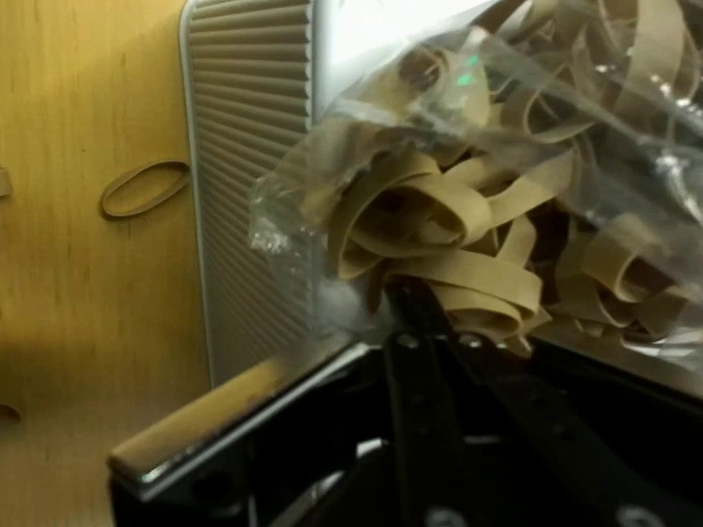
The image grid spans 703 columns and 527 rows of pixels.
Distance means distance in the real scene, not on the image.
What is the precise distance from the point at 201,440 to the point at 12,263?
0.257 meters

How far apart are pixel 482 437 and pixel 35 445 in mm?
324

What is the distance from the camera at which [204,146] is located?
0.304 metres

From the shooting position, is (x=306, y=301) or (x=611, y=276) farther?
(x=306, y=301)

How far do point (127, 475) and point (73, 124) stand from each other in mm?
256

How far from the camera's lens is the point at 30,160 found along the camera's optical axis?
281 millimetres

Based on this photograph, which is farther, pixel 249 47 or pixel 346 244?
pixel 249 47

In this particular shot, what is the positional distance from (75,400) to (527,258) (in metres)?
0.289

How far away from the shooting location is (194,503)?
9.0cm

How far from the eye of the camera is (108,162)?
300mm

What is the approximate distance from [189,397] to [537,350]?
11.75 inches

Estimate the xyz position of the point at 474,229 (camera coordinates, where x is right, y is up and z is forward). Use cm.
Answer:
(3.7, 1.0, 16.5)

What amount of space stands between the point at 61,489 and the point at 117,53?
275 millimetres

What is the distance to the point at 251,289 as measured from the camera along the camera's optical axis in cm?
27.2

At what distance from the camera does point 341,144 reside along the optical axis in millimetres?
172

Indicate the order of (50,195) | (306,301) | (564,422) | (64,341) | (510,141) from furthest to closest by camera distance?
1. (64,341)
2. (50,195)
3. (306,301)
4. (510,141)
5. (564,422)

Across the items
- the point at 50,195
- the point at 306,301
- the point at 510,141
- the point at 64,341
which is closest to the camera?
the point at 510,141

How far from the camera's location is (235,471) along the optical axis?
0.322 feet

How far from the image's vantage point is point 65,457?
33.6 centimetres

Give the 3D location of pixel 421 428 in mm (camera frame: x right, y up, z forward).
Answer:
(12, -29, 95)

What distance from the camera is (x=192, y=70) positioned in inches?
11.74

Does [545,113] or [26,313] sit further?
[26,313]

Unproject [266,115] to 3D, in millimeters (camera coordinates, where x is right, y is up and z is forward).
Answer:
(-35, 61, 218)
